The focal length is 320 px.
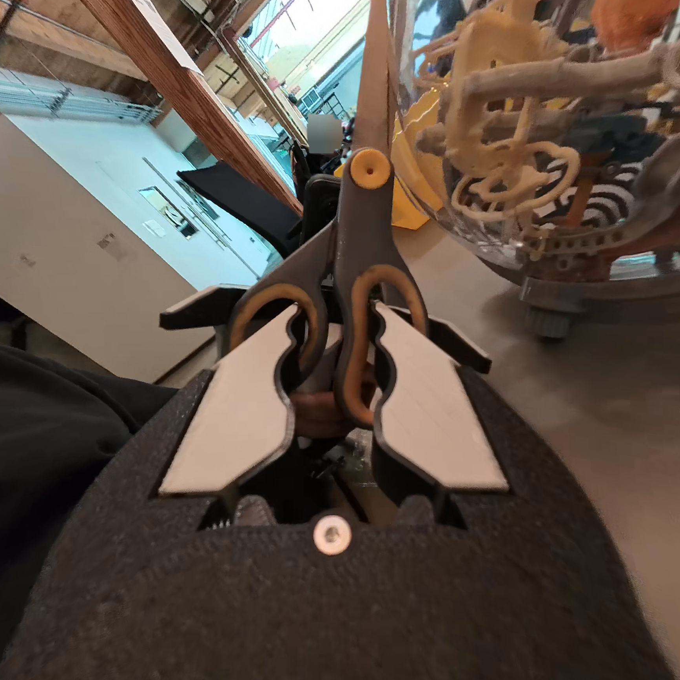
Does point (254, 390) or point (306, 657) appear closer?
point (306, 657)

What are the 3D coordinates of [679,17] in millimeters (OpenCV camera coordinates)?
(68, -65, 62)

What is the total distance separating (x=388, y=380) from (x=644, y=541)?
90mm

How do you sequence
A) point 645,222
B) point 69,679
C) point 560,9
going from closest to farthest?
point 69,679, point 560,9, point 645,222

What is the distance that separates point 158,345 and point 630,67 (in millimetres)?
4850

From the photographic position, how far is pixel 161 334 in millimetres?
4131

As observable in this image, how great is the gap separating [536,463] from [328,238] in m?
0.11

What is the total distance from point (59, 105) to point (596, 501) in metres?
5.22

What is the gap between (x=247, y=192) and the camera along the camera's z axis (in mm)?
1307

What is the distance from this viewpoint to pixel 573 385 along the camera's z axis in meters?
0.14

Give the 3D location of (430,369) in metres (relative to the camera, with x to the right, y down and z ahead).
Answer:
(0.027, 0.009, 0.095)

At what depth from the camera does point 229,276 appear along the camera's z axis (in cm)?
488.0

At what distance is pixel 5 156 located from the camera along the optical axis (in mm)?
3136

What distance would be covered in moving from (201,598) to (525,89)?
0.433 ft

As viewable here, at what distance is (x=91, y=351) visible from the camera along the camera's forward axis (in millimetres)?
4128

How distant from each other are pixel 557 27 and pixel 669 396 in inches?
4.90

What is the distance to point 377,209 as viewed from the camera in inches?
5.04

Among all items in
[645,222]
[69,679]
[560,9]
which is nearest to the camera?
[69,679]

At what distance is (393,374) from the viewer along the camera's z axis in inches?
3.80

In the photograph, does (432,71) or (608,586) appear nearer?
(608,586)

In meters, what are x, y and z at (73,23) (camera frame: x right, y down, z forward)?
(-2.892, -3.436, 3.391)

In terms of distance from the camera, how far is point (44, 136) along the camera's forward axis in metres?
3.26
